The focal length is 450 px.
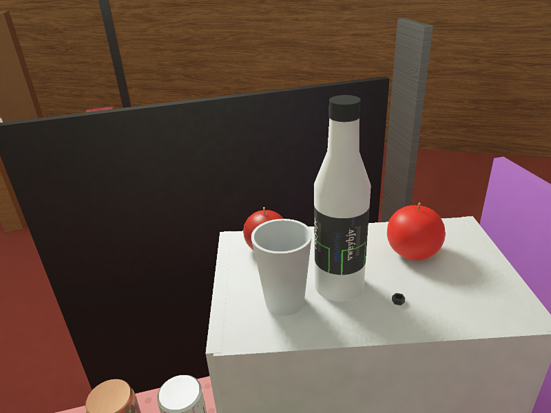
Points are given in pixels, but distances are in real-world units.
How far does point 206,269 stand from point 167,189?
24.7cm

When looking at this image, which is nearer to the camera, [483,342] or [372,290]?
[483,342]

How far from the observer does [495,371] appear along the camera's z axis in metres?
0.496

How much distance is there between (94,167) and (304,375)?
667 mm

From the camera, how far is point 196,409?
736 millimetres

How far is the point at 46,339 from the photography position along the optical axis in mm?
1987

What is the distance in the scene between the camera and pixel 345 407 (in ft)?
1.699

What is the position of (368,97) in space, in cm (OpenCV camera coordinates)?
(21.1, -24.7, 102.0)

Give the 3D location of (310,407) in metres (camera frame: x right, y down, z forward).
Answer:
(0.040, 0.229, 0.515)

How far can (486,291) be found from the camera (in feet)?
1.735

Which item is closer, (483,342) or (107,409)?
(483,342)

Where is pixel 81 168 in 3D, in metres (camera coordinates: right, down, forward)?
(-0.403, -0.079, 0.937)

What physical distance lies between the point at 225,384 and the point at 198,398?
0.285 metres

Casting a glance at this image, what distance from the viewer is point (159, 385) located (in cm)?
130.0

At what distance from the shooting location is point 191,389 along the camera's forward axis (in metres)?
0.749

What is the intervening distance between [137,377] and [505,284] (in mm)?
1055

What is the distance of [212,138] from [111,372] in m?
0.722

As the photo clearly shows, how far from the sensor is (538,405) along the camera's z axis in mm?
820

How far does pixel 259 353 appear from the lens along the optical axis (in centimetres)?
46.7

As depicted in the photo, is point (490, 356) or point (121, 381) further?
point (121, 381)

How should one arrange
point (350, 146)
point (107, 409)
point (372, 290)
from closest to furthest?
point (350, 146) < point (372, 290) < point (107, 409)

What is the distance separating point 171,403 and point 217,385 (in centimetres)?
28.5

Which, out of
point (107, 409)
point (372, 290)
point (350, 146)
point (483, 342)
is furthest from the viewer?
point (107, 409)
